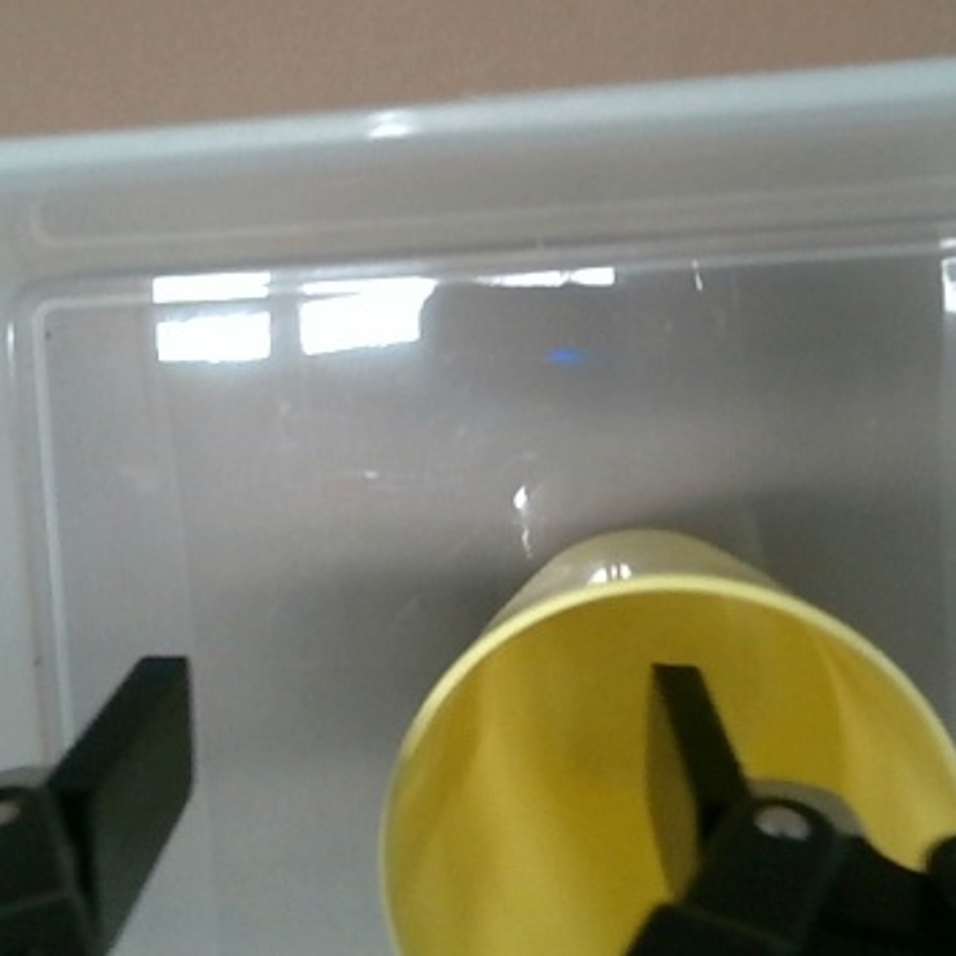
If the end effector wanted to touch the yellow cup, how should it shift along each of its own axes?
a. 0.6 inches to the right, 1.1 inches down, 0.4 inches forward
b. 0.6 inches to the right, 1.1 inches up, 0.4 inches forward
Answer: a
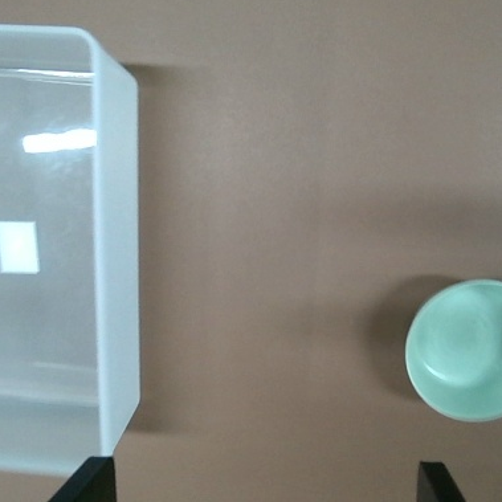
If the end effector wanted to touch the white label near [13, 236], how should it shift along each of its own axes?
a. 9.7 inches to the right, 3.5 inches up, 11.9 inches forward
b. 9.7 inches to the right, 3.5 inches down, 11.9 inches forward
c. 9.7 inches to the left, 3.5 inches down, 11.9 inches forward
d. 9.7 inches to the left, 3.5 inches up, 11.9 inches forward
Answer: d
